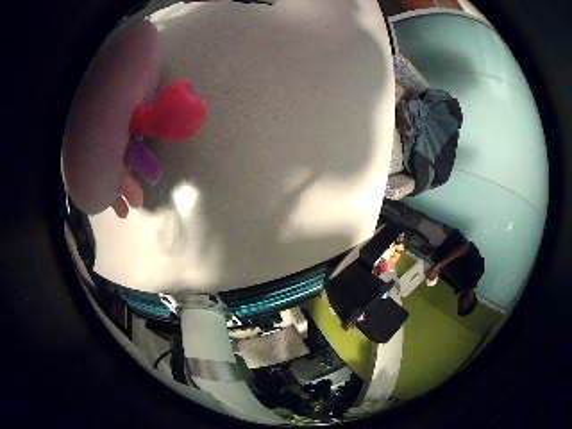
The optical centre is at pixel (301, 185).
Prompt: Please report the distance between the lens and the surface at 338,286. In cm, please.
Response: 69.9cm, roughly.

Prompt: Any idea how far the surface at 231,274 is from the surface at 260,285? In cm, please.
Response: About 11.6cm, straight-line.

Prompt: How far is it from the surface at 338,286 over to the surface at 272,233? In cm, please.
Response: About 87.1cm.

